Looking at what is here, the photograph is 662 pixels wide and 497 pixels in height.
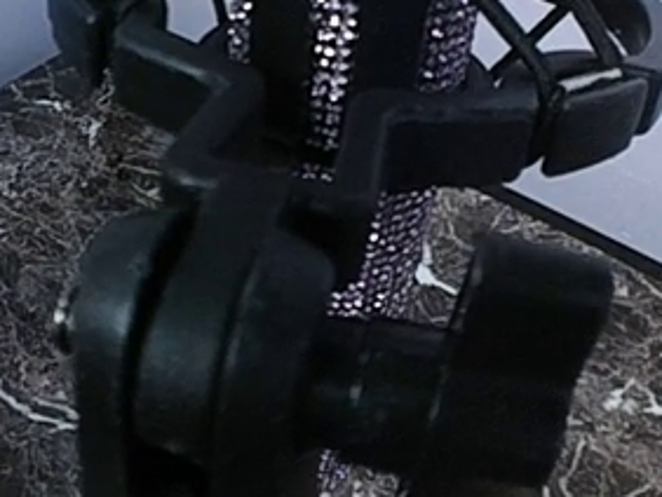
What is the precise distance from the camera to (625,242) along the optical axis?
51.5cm

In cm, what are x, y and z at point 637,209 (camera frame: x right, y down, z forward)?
(19.8, -2.0, 49.6)

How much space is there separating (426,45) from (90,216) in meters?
0.419

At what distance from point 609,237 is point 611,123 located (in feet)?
1.462

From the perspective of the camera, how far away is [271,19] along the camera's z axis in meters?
0.103

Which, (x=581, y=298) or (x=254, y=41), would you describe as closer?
(x=581, y=298)

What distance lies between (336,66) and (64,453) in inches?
12.80

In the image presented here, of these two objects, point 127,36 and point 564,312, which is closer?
point 564,312

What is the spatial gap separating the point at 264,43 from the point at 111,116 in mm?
488

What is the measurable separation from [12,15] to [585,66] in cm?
62.4

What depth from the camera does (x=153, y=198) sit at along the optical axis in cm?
50.6

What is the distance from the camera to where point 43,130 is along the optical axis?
546 millimetres

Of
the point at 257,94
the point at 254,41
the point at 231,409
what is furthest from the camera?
the point at 254,41

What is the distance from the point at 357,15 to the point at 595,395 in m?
0.363

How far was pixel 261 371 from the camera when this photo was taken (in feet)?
0.178

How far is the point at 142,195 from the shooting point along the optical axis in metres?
0.506

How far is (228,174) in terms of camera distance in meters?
0.066

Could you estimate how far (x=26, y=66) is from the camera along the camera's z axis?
66.2cm

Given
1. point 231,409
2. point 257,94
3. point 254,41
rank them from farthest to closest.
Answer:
point 254,41 → point 257,94 → point 231,409

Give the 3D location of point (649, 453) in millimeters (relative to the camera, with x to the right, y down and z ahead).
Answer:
(167, 109, 393)

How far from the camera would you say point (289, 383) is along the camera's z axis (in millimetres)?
55

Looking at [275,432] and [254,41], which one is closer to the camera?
[275,432]

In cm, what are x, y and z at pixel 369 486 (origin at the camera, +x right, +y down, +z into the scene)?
(2.1, 11.4, 37.7)
